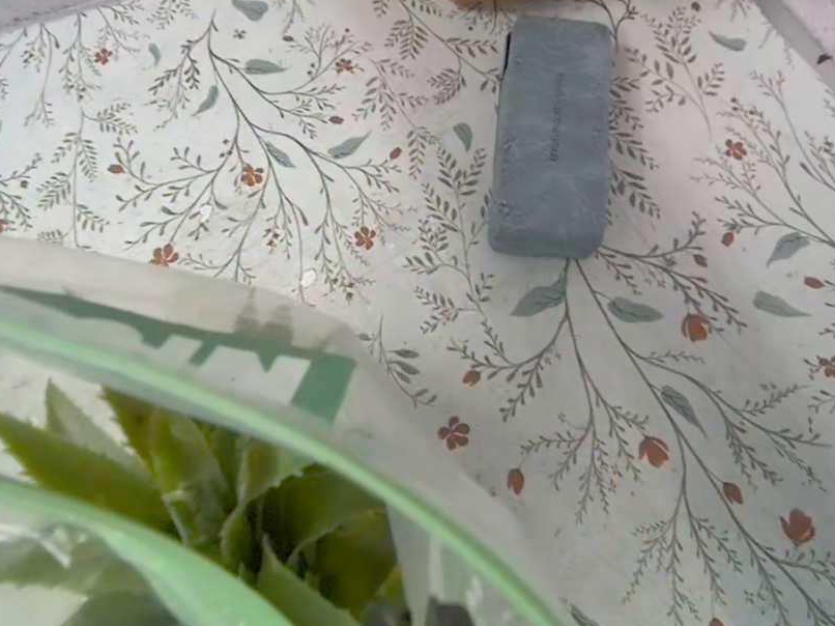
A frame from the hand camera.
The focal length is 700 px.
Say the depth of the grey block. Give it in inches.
17.1 inches
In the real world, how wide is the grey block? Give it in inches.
2.7 inches
